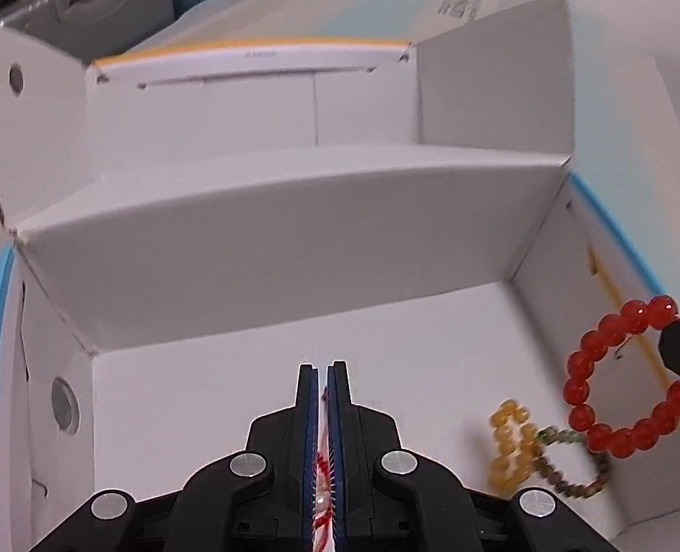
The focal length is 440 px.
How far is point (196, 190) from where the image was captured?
0.20 meters

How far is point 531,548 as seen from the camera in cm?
5.2

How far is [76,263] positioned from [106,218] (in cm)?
3.6

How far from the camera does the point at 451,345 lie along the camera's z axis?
302mm

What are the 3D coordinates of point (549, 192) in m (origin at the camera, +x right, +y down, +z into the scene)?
(0.141, -0.055, 0.269)

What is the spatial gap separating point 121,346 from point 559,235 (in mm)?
308

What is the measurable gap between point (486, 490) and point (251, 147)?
1.178ft

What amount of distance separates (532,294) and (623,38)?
1053 mm

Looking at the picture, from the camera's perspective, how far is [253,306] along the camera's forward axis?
10.89 inches

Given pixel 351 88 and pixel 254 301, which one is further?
pixel 351 88

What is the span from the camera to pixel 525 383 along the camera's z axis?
0.29 meters

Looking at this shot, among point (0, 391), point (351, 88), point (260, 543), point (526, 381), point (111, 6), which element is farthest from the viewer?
point (111, 6)

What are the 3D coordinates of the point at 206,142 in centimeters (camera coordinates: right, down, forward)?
(-12.8, -13.0, 40.0)

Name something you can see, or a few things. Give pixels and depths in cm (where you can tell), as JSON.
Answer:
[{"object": "white open box", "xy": [295, 235], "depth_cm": 24.0}, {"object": "olive bead string", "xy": [573, 468]}, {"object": "red bead bracelet", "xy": [621, 379]}, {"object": "yellow bead bracelet", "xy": [509, 443]}]

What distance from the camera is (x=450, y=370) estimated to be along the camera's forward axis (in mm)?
290

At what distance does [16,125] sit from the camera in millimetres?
191

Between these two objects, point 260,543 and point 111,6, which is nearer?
point 260,543

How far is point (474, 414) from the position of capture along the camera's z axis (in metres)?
0.27
